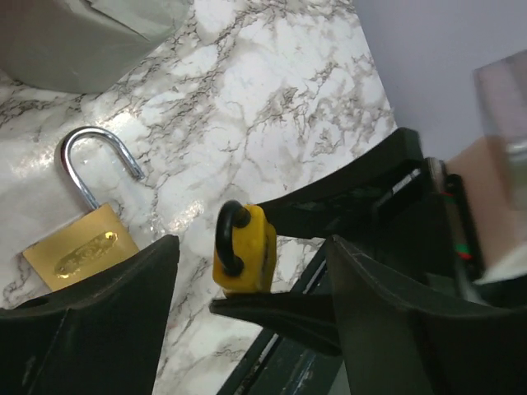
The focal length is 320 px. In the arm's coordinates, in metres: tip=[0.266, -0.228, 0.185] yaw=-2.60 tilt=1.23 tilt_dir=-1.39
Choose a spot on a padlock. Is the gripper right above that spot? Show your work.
Padlock: pixel (95, 243)
Spot straight below the gripper: (242, 242)
Error right in the picture ≈ -0.021 m
Error up in the picture ≈ 0.007 m
Picture right, in the arm's axes = (cos(yaw), sin(yaw)) = (cos(-2.60), sin(-2.60)) = (-0.857, -0.516)
Picture up, in the arm's axes = (-sin(yaw), cos(yaw)) = (0.516, -0.857)
Move = error right × picture right + error up × picture up = -0.021 × (-0.857, -0.516) + 0.007 × (0.516, -0.857) = (0.022, 0.005) m
Target = tip + move = (0.266, -0.228) + (0.022, 0.005) = (0.288, -0.223) m
Length of the move = √(0.022² + 0.005²) = 0.023 m
Lined up (within 0.02 m)? 0.023 ≥ 0.02, so no
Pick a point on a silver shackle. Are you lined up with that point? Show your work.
Silver shackle: pixel (85, 132)
Spot straight below the gripper: (242, 242)
Error right in the picture ≈ -0.036 m
Error up in the picture ≈ 0.094 m
Picture right, in the arm's axes = (cos(yaw), sin(yaw)) = (cos(-2.60), sin(-2.60)) = (-0.857, -0.516)
Picture up, in the arm's axes = (-sin(yaw), cos(yaw)) = (0.516, -0.857)
Move = error right × picture right + error up × picture up = -0.036 × (-0.857, -0.516) + 0.094 × (0.516, -0.857) = (0.079, -0.062) m
Target = tip + move = (0.266, -0.228) + (0.079, -0.062) = (0.345, -0.290) m
Length of the move = √(0.079² + (-0.062)²) = 0.100 m
Lined up (within 0.02 m)? 0.100 ≥ 0.02, so no
